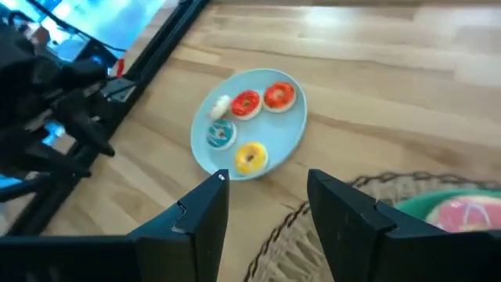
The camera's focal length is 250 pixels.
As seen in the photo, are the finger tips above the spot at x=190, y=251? Yes.
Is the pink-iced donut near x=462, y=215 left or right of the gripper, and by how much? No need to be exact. The side offset from the fingertips to the pink-iced donut near x=462, y=215 works out to 16 cm to the right.
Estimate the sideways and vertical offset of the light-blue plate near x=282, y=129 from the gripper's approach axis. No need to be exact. Aligning the claw with the light-blue plate near x=282, y=129 in the end effector's frame takes 3 cm to the right and 6 cm down.
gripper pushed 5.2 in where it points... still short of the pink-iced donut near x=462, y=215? No.
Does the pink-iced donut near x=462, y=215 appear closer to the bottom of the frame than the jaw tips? Yes.
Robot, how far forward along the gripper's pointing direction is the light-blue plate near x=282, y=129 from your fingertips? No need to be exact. Moving straight along its axis, the tool tip reaches the level of the light-blue plate near x=282, y=129 after 24 cm.
